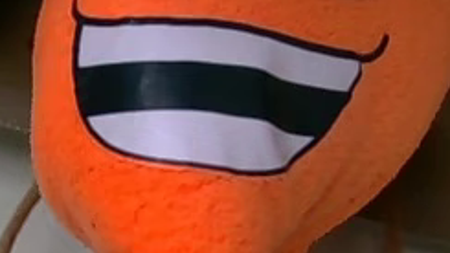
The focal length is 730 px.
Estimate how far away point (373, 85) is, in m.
0.094
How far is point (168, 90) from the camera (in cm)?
8.8
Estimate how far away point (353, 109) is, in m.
0.092
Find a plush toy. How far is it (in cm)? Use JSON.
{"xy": [254, 24], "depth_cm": 9.0}
